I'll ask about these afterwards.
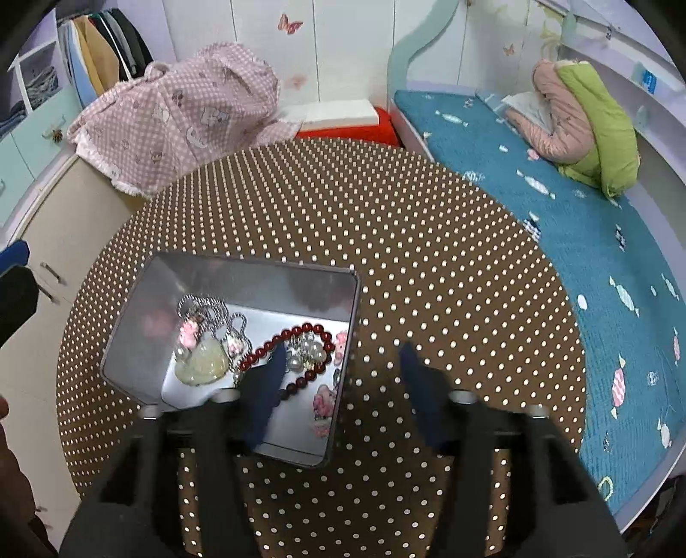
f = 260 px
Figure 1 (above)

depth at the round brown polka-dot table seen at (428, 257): 216 millimetres
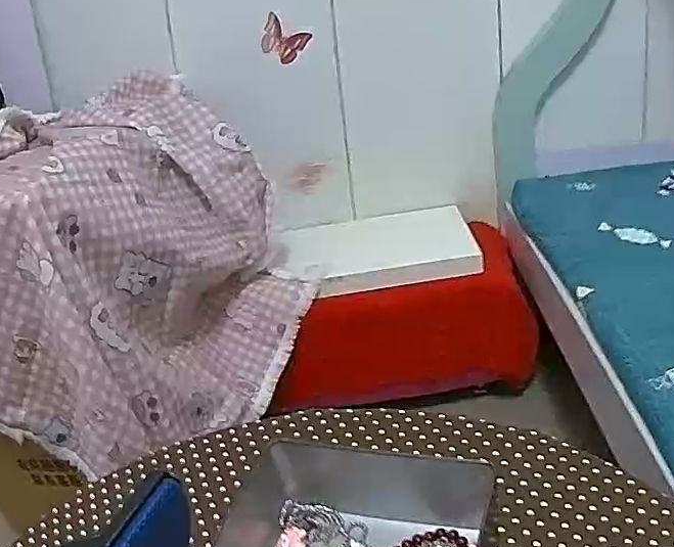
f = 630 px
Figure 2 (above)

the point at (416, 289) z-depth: 1364 millimetres
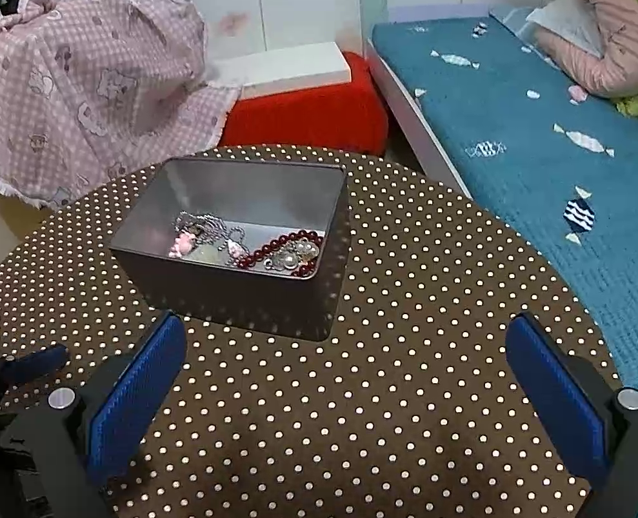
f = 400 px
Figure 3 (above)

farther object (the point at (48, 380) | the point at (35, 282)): the point at (35, 282)
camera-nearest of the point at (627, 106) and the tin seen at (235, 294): the tin seen at (235, 294)
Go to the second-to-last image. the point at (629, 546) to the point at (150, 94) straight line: 1300 millimetres
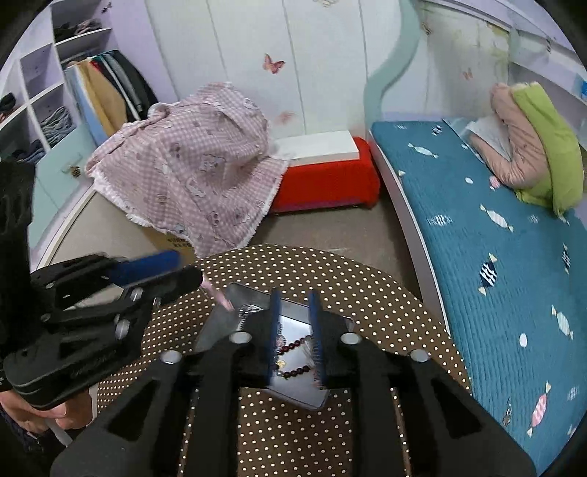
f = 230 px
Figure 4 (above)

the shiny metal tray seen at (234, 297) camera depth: 235 millimetres
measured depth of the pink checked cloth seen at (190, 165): 739 millimetres
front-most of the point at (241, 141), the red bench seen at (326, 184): the point at (241, 141)
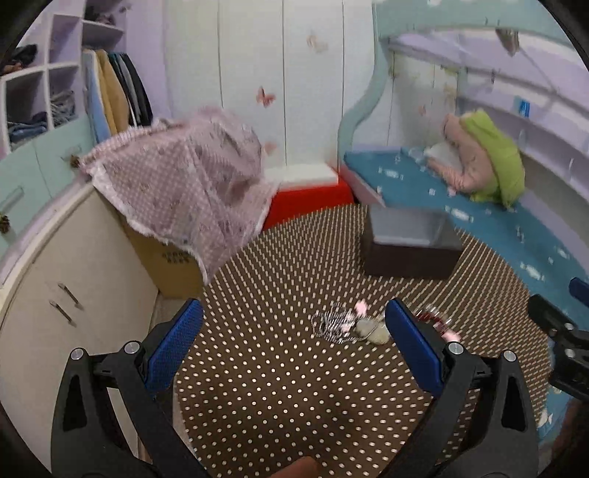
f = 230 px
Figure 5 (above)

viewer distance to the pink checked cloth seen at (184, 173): 691 millimetres
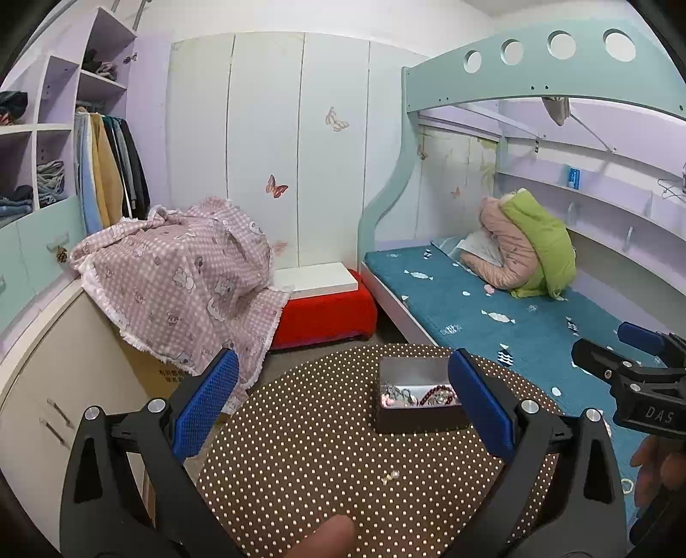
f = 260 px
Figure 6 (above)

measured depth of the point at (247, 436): 303 millimetres
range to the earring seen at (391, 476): 251 millimetres
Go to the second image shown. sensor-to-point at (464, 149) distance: 1569 millimetres
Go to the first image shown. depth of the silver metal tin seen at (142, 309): 138 millimetres
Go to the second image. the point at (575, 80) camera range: 1465 millimetres
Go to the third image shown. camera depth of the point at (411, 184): 337 millimetres
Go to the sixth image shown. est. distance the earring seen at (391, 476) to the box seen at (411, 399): 140 millimetres
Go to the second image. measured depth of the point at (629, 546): 333 millimetres
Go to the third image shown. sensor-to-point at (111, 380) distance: 81 millimetres
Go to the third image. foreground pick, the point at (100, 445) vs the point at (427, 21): the point at (100, 445)
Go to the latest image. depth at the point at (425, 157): 1532 millimetres
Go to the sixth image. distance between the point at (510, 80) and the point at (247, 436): 1238 millimetres
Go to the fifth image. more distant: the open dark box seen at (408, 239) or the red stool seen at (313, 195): the red stool
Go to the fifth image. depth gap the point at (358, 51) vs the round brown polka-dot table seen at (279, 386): 892 millimetres
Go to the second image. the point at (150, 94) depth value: 1336 millimetres
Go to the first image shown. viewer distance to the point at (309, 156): 314 millimetres
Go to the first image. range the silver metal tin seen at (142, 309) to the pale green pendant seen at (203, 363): 58 millimetres
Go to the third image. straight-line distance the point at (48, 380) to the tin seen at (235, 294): 178 millimetres
